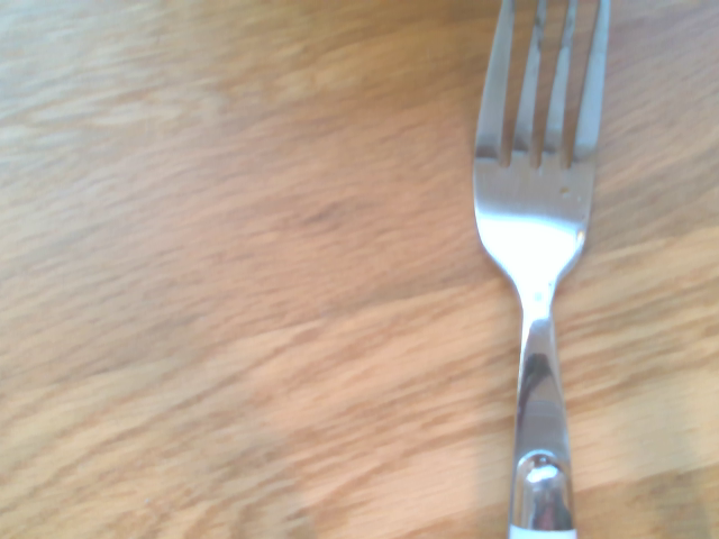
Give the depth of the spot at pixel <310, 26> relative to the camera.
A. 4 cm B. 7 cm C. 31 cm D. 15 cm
D
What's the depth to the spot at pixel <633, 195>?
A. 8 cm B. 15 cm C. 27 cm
B
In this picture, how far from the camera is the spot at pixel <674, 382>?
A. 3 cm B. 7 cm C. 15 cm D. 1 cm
C
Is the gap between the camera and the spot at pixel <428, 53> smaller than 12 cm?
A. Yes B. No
B
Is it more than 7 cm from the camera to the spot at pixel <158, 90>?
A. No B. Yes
B
